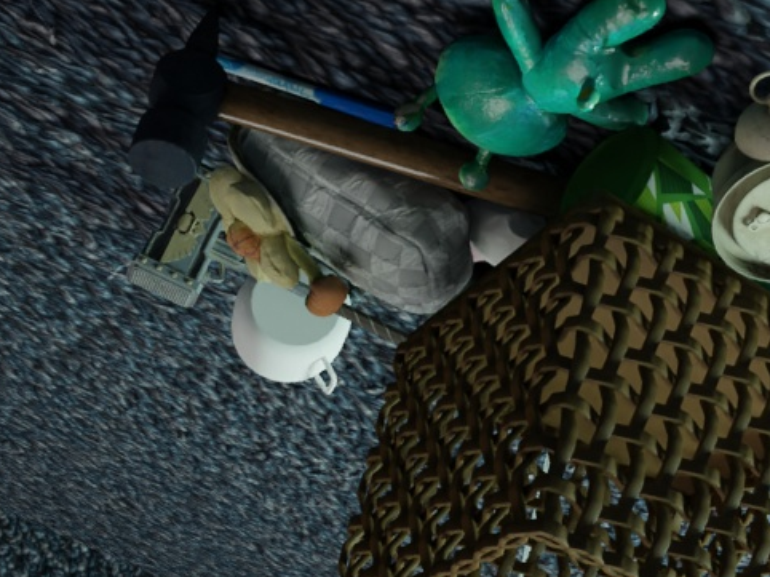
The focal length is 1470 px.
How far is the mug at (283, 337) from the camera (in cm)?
120.8
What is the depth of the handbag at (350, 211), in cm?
97.5
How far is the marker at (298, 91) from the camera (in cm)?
95.3
